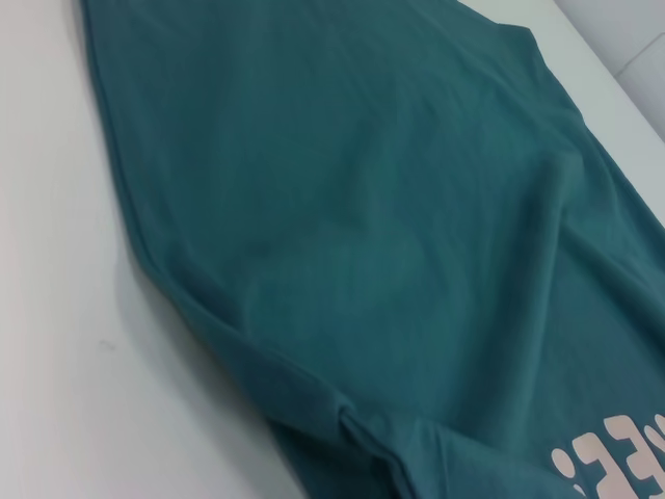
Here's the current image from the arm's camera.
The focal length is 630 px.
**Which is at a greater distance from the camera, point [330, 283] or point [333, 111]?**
Point [333, 111] sits farther back.

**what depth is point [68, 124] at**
That's 0.236 m.

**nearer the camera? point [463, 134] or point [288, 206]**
Point [288, 206] is nearer the lens.

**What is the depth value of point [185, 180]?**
I'd say 0.251 m.

